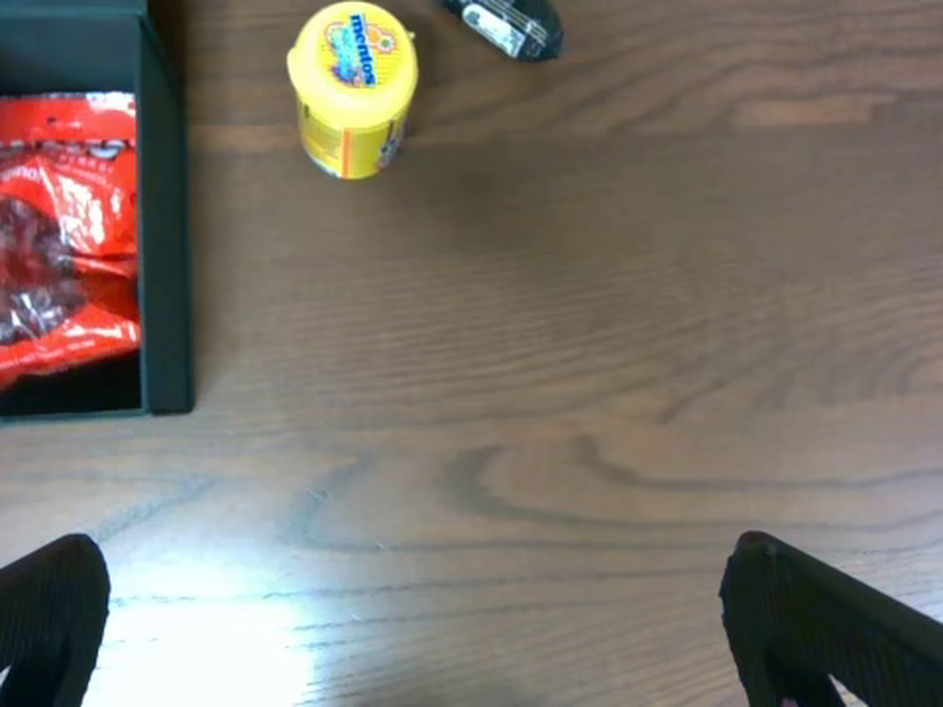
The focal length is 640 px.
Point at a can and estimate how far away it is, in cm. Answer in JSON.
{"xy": [352, 55], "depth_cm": 27.9}
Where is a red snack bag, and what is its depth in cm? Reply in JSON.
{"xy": [44, 148], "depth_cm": 31.0}
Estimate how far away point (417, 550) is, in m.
0.356
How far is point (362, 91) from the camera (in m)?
0.279
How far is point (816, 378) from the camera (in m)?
0.395
